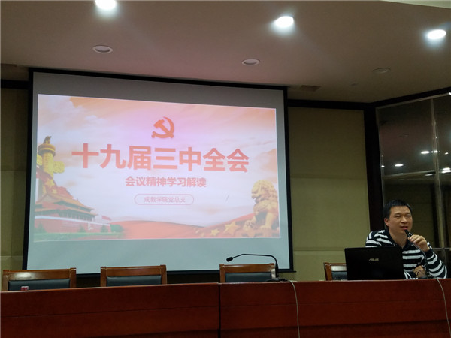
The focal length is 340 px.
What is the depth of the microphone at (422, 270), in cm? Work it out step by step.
Opposite edges: (407, 230), (418, 278)
True size across the line of sight ≈ 30.4 cm
Size in the image = √((418 - 407)² + (278 - 230)²) = 49 px
Distance from the camera = focal length · true size / size in the image = 340 · 30.4 / 49 = 210.9 cm
